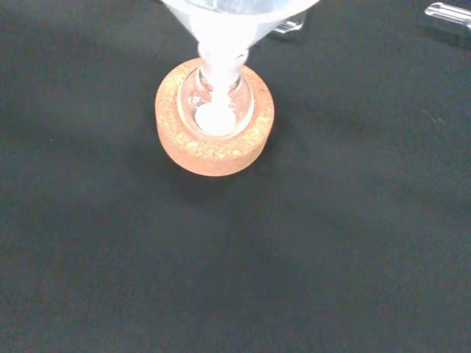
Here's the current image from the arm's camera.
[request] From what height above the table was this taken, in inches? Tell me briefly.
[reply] The lens's height over the table is 11.2 inches.
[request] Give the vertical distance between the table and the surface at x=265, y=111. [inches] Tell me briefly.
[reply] Relative to the table, the height of the surface at x=265, y=111 is 1.1 inches.
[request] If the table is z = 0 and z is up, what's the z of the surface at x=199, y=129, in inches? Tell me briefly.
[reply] Measured up from the table, the surface at x=199, y=129 is at 1.3 inches.
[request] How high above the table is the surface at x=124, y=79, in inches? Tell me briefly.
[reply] The surface at x=124, y=79 is 0.0 inches above the table.
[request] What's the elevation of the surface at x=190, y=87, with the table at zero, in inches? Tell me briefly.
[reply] Measured up from the table, the surface at x=190, y=87 is at 1.8 inches.
